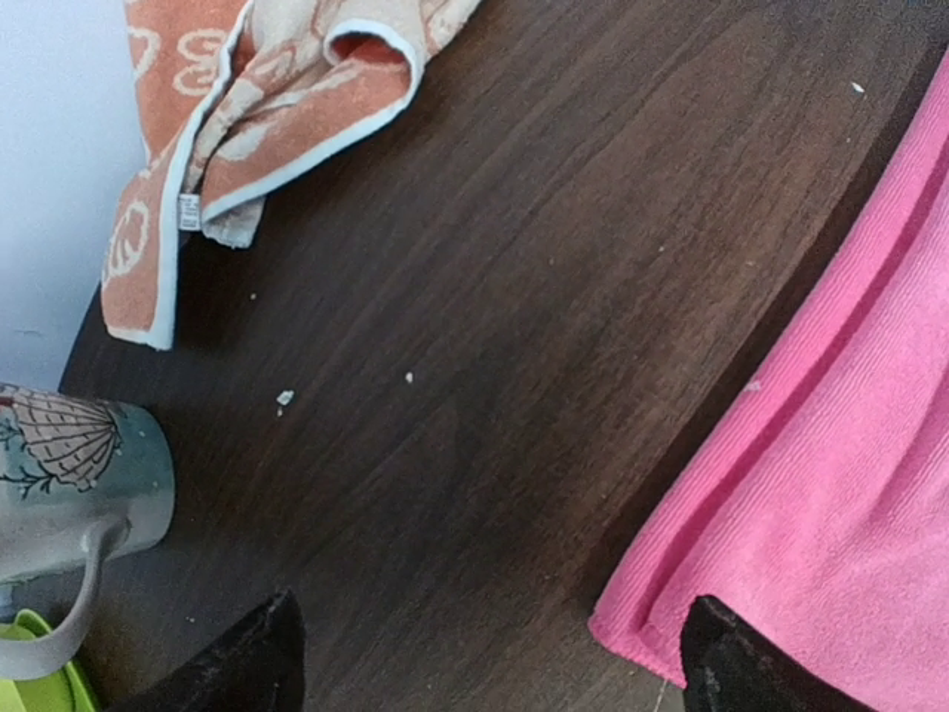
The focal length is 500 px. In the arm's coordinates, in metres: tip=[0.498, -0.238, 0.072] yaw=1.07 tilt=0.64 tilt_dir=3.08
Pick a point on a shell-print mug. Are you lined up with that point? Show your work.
Shell-print mug: at (67, 475)
Spot straight below the gripper: (549, 566)
Gap right in the picture ≈ -0.169 m
Gap up in the picture ≈ 0.018 m
Picture right, in the arm's axes = (cos(yaw), sin(yaw)) = (cos(1.07), sin(1.07)) = (0.480, 0.877)
Picture up, in the arm's axes = (-sin(yaw), cos(yaw)) = (-0.877, 0.480)
Move = gap right × picture right + gap up × picture up = -0.169 × (0.480, 0.877) + 0.018 × (-0.877, 0.480) = (-0.097, -0.140) m
Goal = tip + move = (0.498, -0.238) + (-0.097, -0.140) = (0.401, -0.378) m
Length of the move = √((-0.097)² + (-0.140)²) = 0.170 m
Lined up (within 0.02 m)? 0.170 ≥ 0.02, so no
